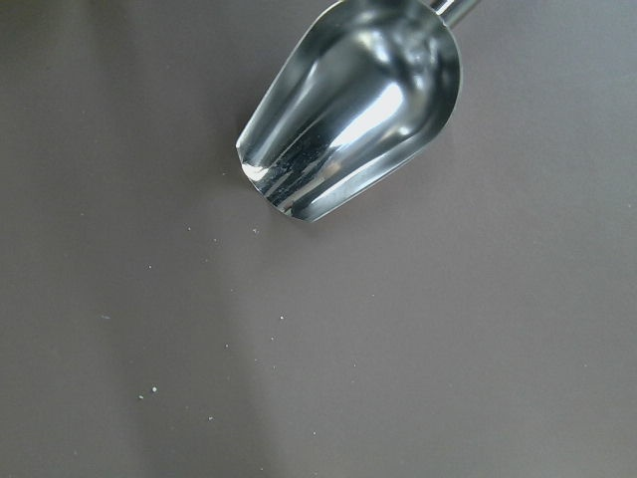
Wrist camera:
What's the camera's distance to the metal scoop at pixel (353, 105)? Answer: about 27.9 cm
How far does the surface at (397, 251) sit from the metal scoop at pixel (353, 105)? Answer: about 10.1 cm
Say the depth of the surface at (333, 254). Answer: about 31.2 cm
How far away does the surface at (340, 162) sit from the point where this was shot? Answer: about 28.7 cm
